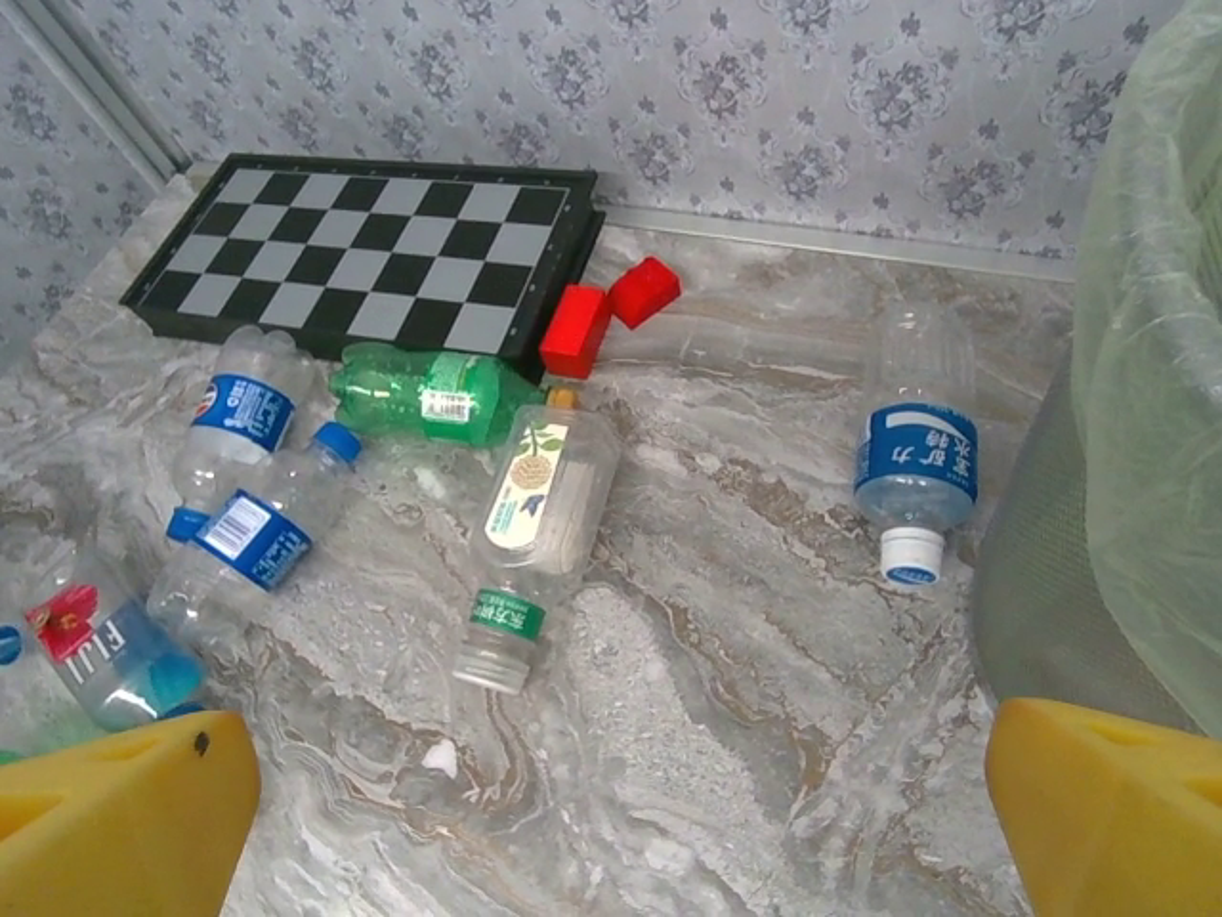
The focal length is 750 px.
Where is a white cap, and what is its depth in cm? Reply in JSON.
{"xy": [909, 549], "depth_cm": 38.2}
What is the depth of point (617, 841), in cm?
37.7
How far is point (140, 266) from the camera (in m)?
0.682
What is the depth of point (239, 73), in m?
0.654
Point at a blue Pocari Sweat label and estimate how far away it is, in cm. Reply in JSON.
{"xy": [913, 438], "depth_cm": 39.1}
